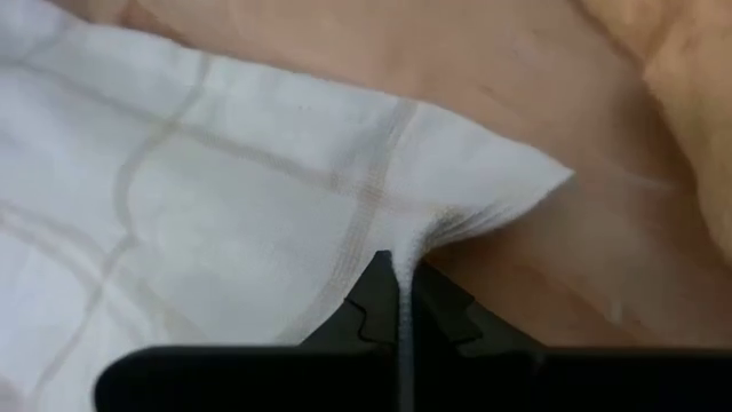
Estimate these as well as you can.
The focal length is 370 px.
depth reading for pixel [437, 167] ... 11.4 cm.
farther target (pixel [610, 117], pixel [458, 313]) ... Pixel [610, 117].
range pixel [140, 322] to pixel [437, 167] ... 13.7 cm.
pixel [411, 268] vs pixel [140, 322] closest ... Pixel [411, 268].
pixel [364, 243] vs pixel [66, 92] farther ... Pixel [66, 92].
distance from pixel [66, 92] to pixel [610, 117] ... 21.3 cm.
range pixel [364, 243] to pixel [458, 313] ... 5.8 cm.
